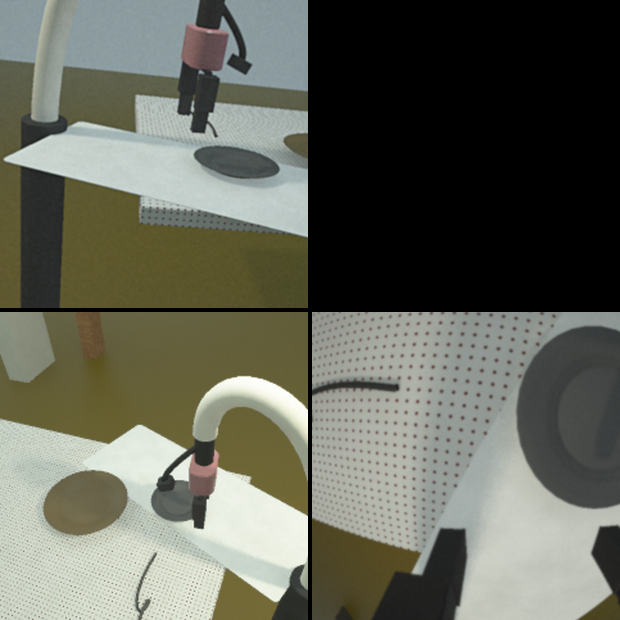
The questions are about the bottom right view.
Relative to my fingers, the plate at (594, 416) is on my right.
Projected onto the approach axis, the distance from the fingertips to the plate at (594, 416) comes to 5.3 centimeters.
